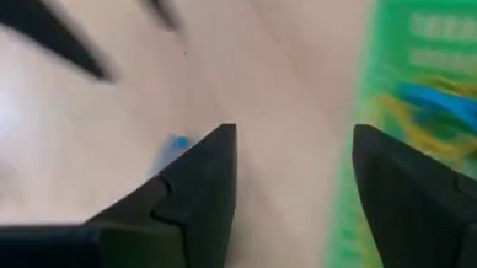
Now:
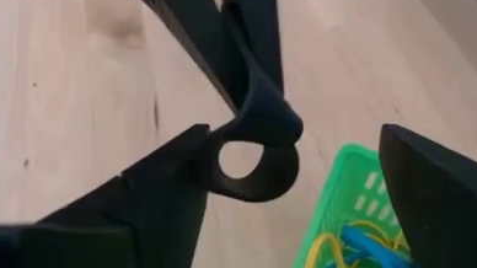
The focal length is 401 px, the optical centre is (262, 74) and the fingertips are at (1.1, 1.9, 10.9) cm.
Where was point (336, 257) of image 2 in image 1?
[401, 120]
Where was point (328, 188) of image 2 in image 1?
[371, 47]
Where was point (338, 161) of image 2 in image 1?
[378, 17]
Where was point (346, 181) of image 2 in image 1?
[392, 38]
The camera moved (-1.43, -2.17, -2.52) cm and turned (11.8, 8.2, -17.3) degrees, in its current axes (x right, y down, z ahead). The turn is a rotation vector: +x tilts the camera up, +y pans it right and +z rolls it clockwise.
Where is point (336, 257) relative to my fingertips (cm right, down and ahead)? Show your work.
In image 1: (401, 120)
Lens distortion: small
Without the rotation = (401, 120) rotated by (-11.8, -8.2, 17.3) degrees = (313, 235)
Disparity in x = 313 − 336 = -23 px
Pixels from centre = 313 − 262 = 51 px
Depth = (focal length × move right − pixels from centre × move ahead) ÷ disparity = (401 × (-1.43) − 51 × (-2.52)) ÷ (-23) = (-573.43 − (-128.52)) ÷ (-23) = -444.91 ÷ (-23) = 19.3 cm
Right of the camera = (x − centre x) × depth ÷ focal length = (336 − 262) × 19.3 ÷ 401 = 3.6 cm
Down from the camera = (y − centre y) × depth ÷ focal length = (257 − 74) × 19.3 ÷ 401 = 8.8 cm
From the fingertips = (right, down, depth) − fingertips = (3.6, 8.8, 19.3) − (1.1, 1.9, 10.9) = (2.5, 6.9, 8.4) cm
Is that point where the fingertips would close? no
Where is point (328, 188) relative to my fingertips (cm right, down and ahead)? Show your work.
In image 1: (371, 47)
Lens distortion: small
Without the rotation = (371, 47) rotated by (-11.8, -8.2, 17.3) degrees = (304, 153)
Disparity in y = 153 − 188 = -35 px
Pixels from centre = 153 − 74 = 79 px
Depth = (focal length × move down − pixels from centre × move ahead) ÷ disparity = (401 × (-2.17) − 79 × (-2.52)) ÷ (-35) = (-870.17 − (-199.08)) ÷ (-35) = -671.09 ÷ (-35) = 19.2 cm
Right of the camera = (x − centre x) × depth ÷ focal length = (328 − 262) × 19.2 ÷ 401 = 3.2 cm
Down from the camera = (y − centre y) × depth ÷ focal length = (188 − 74) × 19.2 ÷ 401 = 5.5 cm
From the fingertips = (right, down, depth) − fingertips = (3.2, 5.5, 19.2) − (1.1, 1.9, 10.9) = (2.1, 3.6, 8.3) cm
Is that point where the fingertips would close? no
